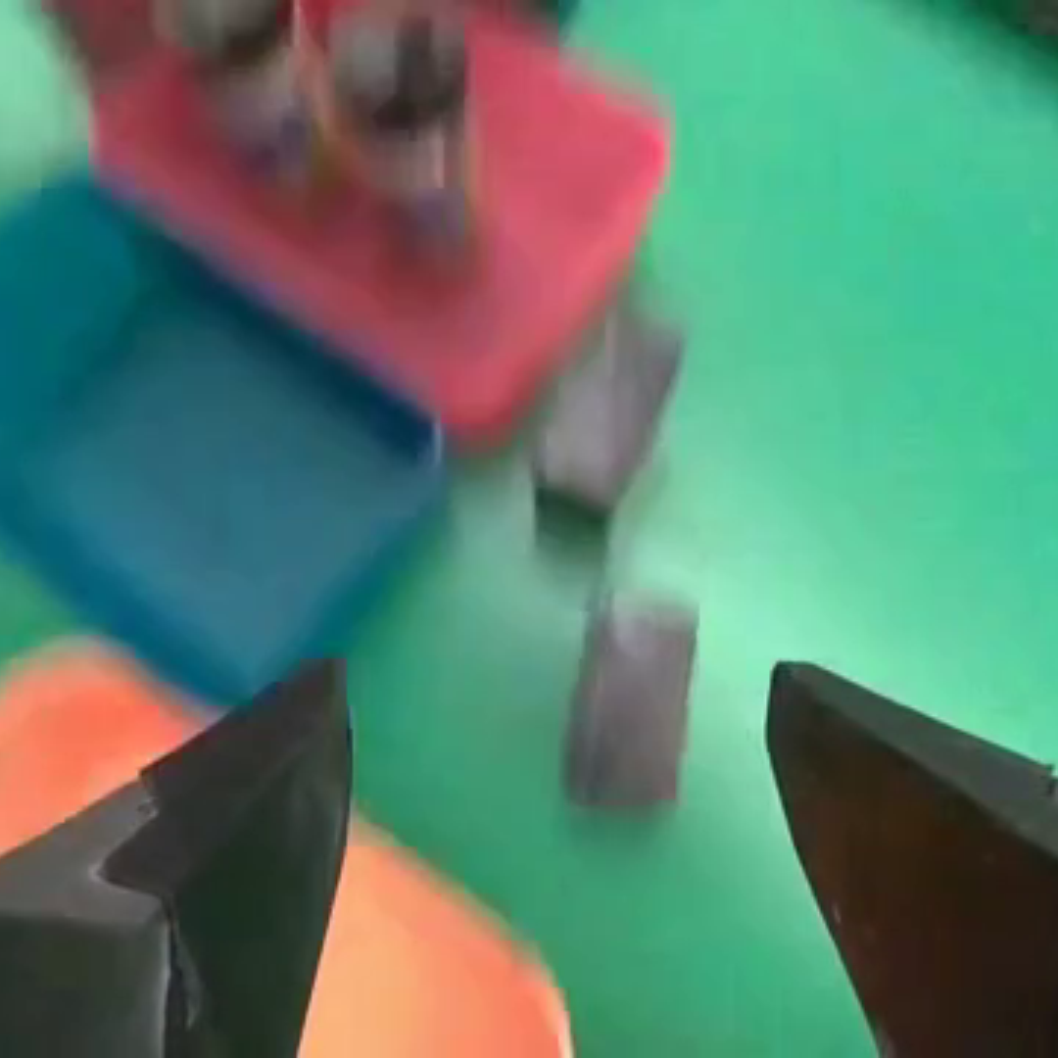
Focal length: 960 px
Input: Work out the camera-relative left/right, up/down and forward/back move that takes the grey box at <624, 747> to the spot where the blue tray at <201, 471> is.
Output: 0.151 metres to the left, 0.084 metres up, 0.116 metres forward
Input: width of the grey box at <624, 747> less than 0.053 metres? (yes/no)
Output: yes
Input: Imagine someone sliding the pink tray at <459, 333> over to the grey box at <624, 747>. Right or left, in the image?
Output: right
Input: Ignoring horizontal offset, is the pink tray at <459, 333> down or up from the grey box at <624, 747> in the frame?
Output: up
